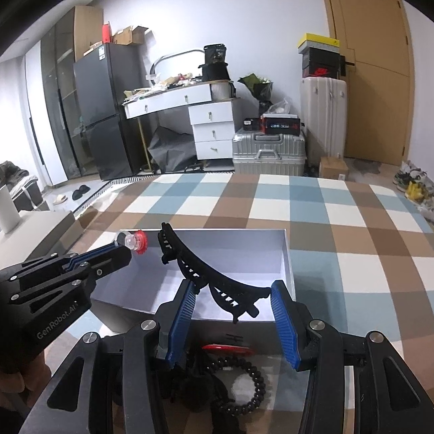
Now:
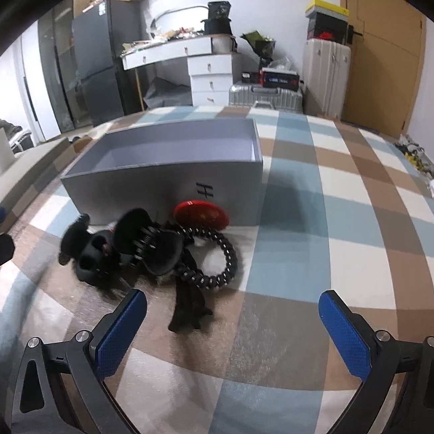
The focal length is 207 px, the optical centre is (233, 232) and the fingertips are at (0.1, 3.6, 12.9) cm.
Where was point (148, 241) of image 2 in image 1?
[183, 388]
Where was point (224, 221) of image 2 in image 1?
[251, 354]
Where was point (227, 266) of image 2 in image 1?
[256, 392]
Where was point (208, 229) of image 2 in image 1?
[237, 359]
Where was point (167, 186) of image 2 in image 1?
[196, 329]
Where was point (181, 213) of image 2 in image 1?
[211, 352]
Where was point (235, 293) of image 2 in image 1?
[264, 412]
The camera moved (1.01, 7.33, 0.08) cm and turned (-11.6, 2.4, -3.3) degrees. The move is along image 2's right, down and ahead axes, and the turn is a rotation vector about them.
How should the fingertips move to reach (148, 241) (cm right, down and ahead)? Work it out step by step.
Match in image 1: (183, 388)
Lens distortion: too large to triangulate
Estimated depth ≈ 12.3 cm
Right of the camera ≈ -5.4 cm
Down from the camera ≈ 0.6 cm
From the fingertips = (right, down, depth) - fingertips = (-5.4, 0.6, 12.3) - (0.1, 3.6, 12.9) = (-5.5, -3.0, -0.6) cm
Between the fingers? no
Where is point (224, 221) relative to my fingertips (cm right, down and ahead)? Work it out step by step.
Match in image 1: (251, 354)
Lens distortion: too large to triangulate
Estimated depth ≈ 15.9 cm
Right of the camera = (x - centre x) * depth / focal length = (224 - 233) * 15.9 / 207 = -0.7 cm
Down from the camera = (y - centre y) * depth / focal length = (221 - 232) * 15.9 / 207 = -0.8 cm
From the fingertips = (right, down, depth) - fingertips = (-0.7, -0.8, 15.9) - (0.1, 3.6, 12.9) = (-0.8, -4.4, 3.0) cm
Between the fingers? no
